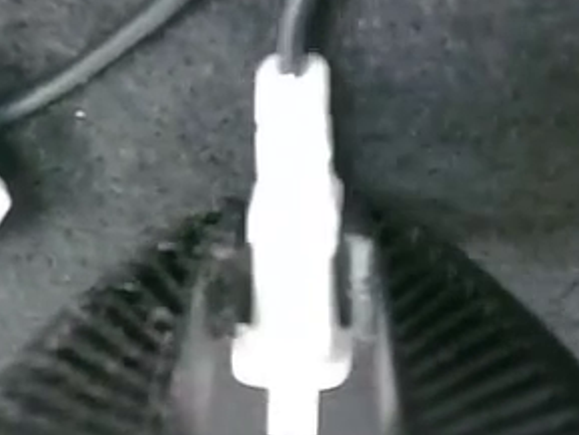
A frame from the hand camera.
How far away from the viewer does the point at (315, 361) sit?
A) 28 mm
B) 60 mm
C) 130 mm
C)
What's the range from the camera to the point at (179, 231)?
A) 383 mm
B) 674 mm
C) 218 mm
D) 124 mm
D)
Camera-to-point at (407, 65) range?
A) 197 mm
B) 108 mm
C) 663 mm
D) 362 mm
B)
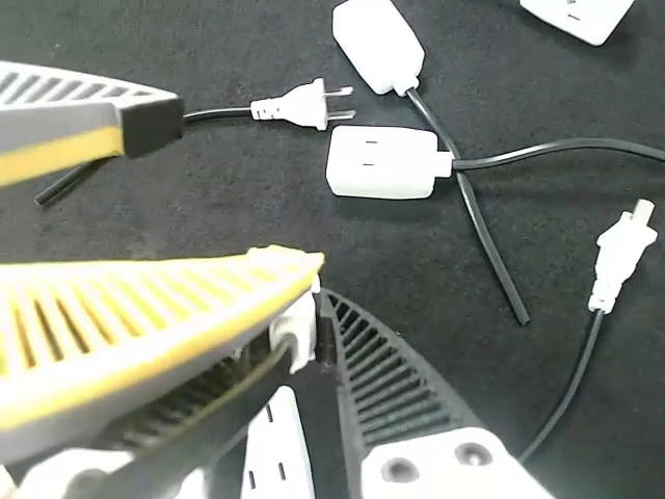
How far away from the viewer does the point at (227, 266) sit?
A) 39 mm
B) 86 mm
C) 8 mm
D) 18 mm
B)
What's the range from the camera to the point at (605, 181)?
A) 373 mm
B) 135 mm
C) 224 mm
C)
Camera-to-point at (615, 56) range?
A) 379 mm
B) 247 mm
B)
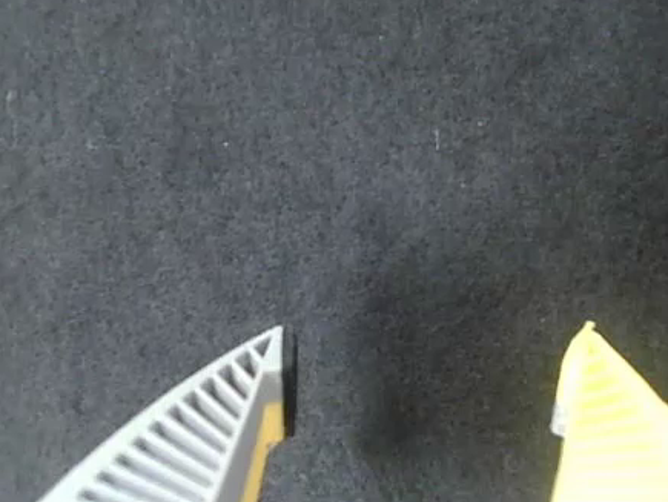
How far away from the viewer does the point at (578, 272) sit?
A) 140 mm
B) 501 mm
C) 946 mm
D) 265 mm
A)
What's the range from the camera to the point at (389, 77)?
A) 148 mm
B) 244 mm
A)
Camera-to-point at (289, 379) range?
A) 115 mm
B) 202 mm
A)
